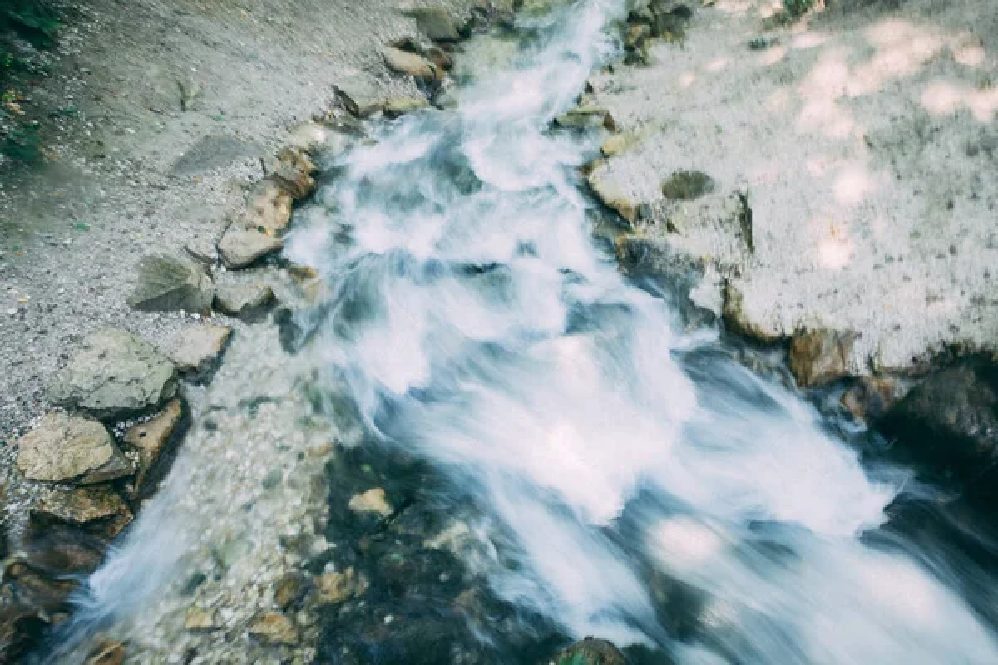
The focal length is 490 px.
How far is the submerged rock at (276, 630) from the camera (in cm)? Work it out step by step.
Opposite edges: (249, 627), (298, 631)
True size ≈ 29.7 cm
Size in pixels = sqrt((298 - 249)^2 + (631 - 627)^2) = 49 px
Depth = focal length * true size / size in pixels = 490 * 29.7 / 49 = 297.0 cm
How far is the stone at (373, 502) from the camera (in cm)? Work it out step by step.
Opposite edges: (347, 506), (392, 506)
True size ≈ 33.3 cm
Size in pixels = 392 - 347 = 45 px
Depth = focal length * true size / size in pixels = 490 * 33.3 / 45 = 362.6 cm
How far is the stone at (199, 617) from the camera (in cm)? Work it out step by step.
Opposite edges: (184, 624), (217, 624)
True size ≈ 20.6 cm
Size in pixels = 217 - 184 = 33 px
Depth = focal length * true size / size in pixels = 490 * 20.6 / 33 = 305.9 cm
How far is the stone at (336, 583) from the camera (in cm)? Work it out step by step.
Opposite edges: (313, 590), (365, 582)
True size ≈ 33.9 cm
Size in pixels = sqrt((365 - 313)^2 + (590 - 582)^2) = 53 px
Depth = focal length * true size / size in pixels = 490 * 33.9 / 53 = 313.4 cm
